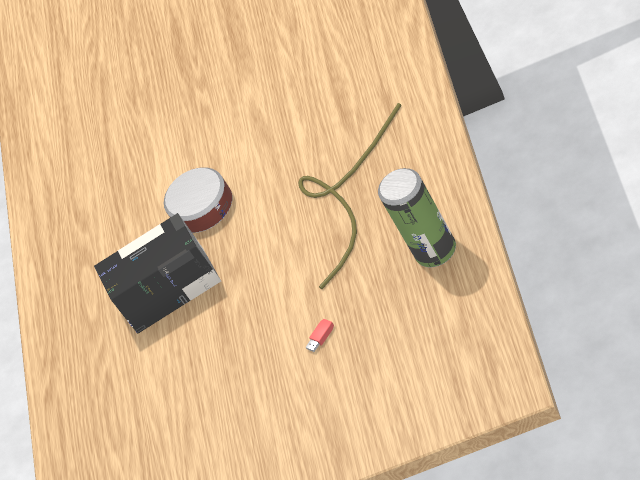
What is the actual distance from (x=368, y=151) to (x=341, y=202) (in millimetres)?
81

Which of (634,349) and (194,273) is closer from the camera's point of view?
(194,273)

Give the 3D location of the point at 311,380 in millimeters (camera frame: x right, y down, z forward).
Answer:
(-10, 166, 2437)

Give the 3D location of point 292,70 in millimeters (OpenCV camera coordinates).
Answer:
(-37, -227, 2763)

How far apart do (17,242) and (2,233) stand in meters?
0.965

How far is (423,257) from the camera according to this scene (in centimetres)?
245.2

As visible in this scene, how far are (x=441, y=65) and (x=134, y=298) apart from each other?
501 millimetres

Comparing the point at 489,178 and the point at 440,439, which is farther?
the point at 489,178

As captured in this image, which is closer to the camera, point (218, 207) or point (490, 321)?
point (490, 321)

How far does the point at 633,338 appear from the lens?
306.7 centimetres

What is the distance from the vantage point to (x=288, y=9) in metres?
2.838

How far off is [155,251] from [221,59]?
38.9 centimetres

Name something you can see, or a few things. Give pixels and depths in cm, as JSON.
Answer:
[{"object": "can", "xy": [199, 198], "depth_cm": 263.6}]

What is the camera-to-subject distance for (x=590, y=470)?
116.52 inches

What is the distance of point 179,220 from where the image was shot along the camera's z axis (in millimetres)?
2566

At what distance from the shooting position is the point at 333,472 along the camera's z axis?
2.346 meters

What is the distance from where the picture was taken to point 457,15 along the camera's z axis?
129.61 inches

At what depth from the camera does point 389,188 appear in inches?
93.96
